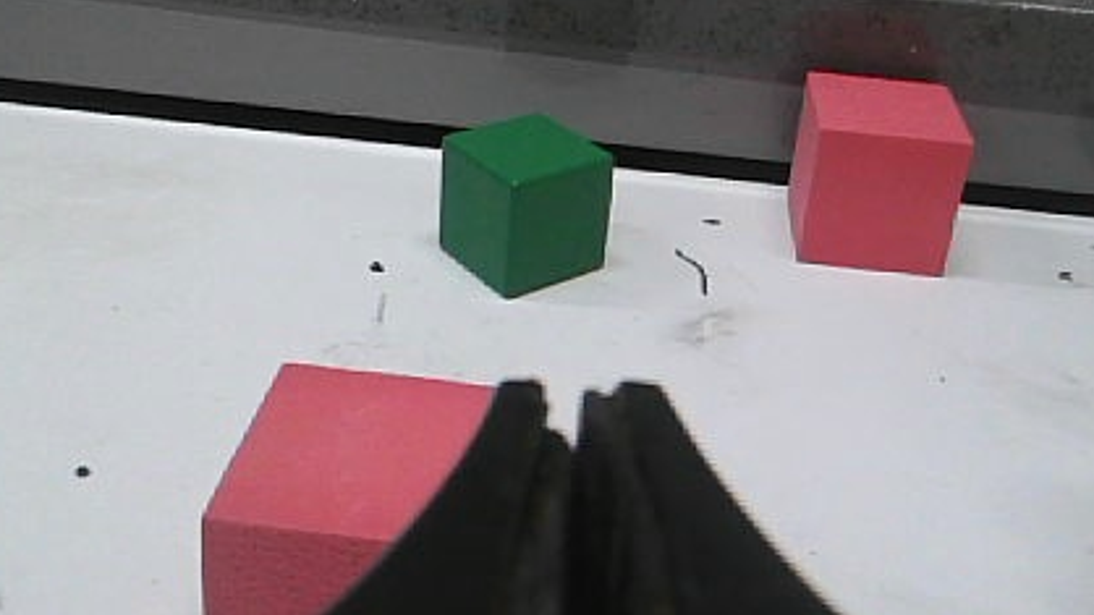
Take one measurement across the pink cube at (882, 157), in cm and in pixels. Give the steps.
Actual size ≈ 8.1 cm
Edges: (868, 269), (892, 79)
Size in the image = √((892 − 868)² + (269 − 79)²) = 192 px
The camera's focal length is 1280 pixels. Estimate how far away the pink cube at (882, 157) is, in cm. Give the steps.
Distance = focal length × actual size / size in the image = 1280 × 8.1 / 192 = 54.0 cm
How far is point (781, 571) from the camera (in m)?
0.086
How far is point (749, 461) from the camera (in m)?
0.407
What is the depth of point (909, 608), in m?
0.355
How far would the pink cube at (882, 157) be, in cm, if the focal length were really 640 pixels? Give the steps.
Distance = focal length × actual size / size in the image = 640 × 8.1 / 192 = 27.0 cm
